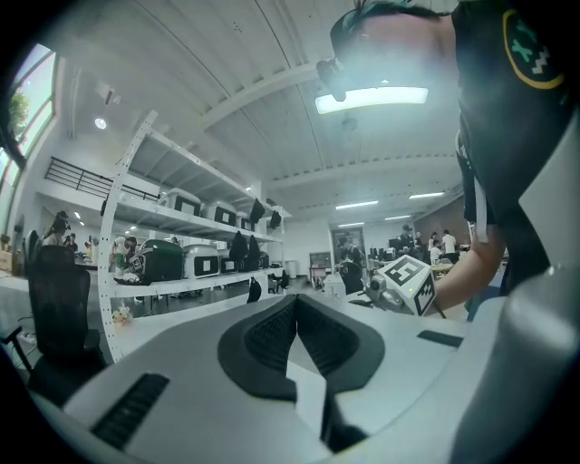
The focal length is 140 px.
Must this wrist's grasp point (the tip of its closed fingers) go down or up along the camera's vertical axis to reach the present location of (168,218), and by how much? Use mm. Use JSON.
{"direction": "up", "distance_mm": 111}

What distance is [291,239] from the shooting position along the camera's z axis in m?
6.158

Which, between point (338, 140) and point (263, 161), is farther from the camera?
point (263, 161)

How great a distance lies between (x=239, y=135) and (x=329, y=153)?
1722 millimetres

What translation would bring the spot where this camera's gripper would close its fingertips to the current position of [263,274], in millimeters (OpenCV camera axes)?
(-350, 506, 1476)

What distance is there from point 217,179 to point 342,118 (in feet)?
6.486

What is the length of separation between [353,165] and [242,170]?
2.465 metres

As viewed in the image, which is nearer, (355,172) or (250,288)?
(250,288)

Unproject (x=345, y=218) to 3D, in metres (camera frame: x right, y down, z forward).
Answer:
(2.193, -0.370, 5.319)

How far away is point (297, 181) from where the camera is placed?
3304 mm

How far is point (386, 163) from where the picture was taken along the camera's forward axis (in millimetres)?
2636

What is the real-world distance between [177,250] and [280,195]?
12.011ft

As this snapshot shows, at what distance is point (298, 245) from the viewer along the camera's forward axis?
610.2 centimetres

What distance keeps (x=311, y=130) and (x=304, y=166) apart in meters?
1.009

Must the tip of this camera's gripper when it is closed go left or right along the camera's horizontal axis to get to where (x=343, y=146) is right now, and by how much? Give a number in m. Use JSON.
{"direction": "right", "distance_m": 0.994}

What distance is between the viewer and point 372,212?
199.72 inches

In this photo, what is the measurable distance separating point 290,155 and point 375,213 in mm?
4359

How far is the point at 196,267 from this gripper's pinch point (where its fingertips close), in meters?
1.062

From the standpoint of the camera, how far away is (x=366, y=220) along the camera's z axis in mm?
5126

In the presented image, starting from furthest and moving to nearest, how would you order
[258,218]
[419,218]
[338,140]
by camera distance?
[419,218] > [338,140] > [258,218]

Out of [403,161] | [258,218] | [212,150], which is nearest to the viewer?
[258,218]

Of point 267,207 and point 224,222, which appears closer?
point 224,222

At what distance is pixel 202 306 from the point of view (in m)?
1.203

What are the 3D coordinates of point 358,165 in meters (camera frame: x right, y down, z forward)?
(1.555, -1.461, 2.843)

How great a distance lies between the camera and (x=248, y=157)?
8.064 feet

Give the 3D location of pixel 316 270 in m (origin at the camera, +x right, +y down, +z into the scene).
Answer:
(1.190, 2.021, 6.257)

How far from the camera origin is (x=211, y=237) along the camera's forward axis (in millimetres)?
1515
